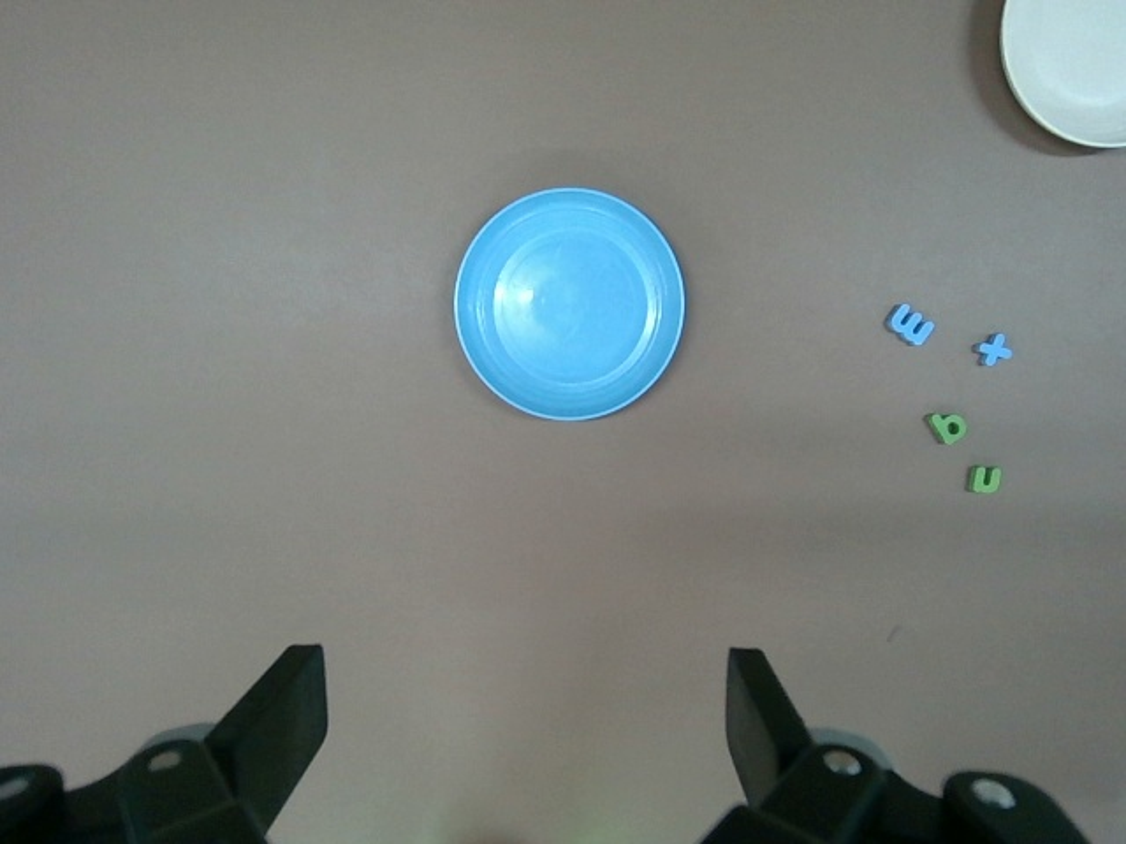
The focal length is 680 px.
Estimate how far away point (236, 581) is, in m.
0.653
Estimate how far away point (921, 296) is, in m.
0.611
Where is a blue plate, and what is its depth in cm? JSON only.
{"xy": [569, 298], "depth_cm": 60.7}
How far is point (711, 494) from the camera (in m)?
0.637
